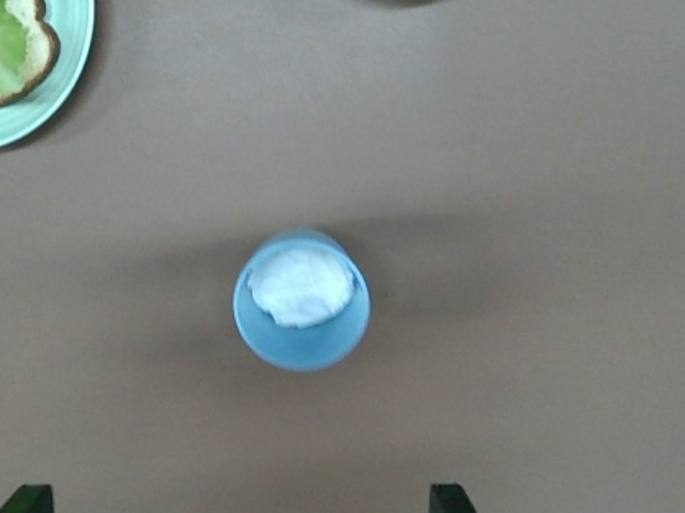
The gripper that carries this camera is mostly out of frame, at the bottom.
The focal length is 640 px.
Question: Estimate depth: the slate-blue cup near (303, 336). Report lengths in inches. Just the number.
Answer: 17.1

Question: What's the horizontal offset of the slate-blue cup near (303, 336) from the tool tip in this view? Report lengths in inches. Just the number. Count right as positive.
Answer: +0.9

